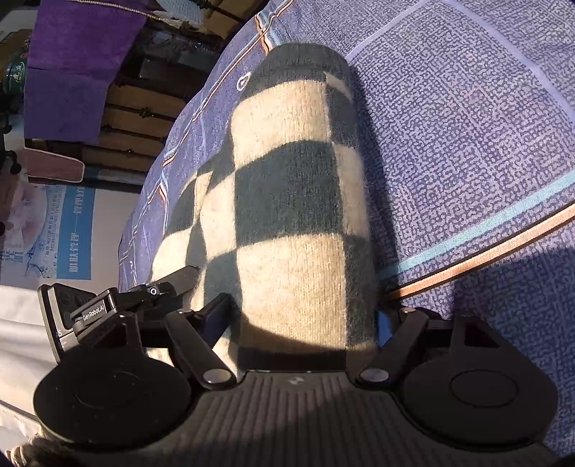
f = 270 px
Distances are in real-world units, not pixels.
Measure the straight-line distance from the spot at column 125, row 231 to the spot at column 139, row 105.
44.2 cm.
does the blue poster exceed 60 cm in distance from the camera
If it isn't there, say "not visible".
Yes.
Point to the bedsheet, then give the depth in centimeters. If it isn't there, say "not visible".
column 467, row 126, 10.6 cm
